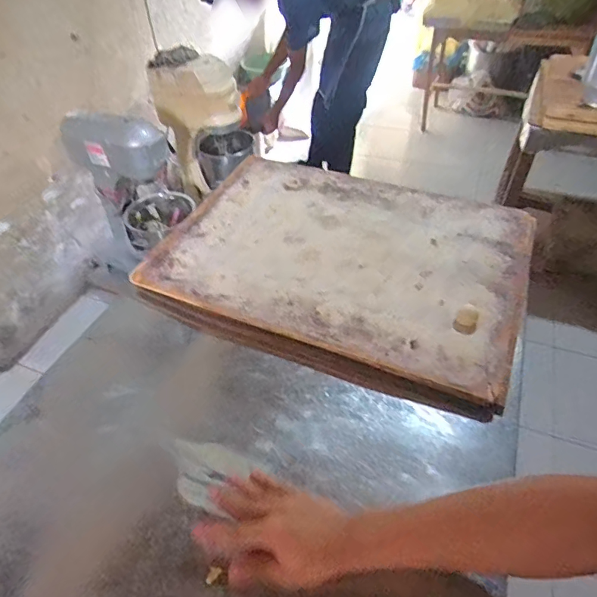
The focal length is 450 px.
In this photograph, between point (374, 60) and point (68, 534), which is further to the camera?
point (374, 60)

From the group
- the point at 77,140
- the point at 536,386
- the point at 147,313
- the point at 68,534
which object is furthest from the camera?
the point at 536,386

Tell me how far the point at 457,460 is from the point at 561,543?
0.164 m

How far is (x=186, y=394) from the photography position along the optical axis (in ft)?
2.091

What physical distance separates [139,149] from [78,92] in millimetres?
450

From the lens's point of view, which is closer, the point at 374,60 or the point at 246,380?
the point at 246,380

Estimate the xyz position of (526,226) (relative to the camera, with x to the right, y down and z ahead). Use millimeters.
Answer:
(406, -129, 804)

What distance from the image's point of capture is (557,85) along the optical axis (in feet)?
5.177

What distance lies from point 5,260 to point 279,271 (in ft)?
4.591

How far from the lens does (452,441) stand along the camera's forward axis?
0.566 m

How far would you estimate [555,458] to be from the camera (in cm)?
159.0

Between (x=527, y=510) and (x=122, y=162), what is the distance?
1.601 metres

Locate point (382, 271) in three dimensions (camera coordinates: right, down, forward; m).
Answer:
(0.138, -0.043, 0.739)

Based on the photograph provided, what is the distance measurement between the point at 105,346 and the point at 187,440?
0.212 meters

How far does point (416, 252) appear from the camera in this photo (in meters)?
0.774

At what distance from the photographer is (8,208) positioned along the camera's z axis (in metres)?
1.612

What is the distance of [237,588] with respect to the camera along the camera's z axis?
46.4 cm

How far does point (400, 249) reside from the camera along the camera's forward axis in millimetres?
780

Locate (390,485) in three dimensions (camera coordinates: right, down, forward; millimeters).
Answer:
(110, 224, 538)

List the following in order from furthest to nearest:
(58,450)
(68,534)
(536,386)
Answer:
(536,386) → (58,450) → (68,534)

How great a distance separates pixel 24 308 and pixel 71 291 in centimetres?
21.3

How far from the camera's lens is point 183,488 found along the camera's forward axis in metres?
0.541

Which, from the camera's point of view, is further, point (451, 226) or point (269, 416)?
point (451, 226)
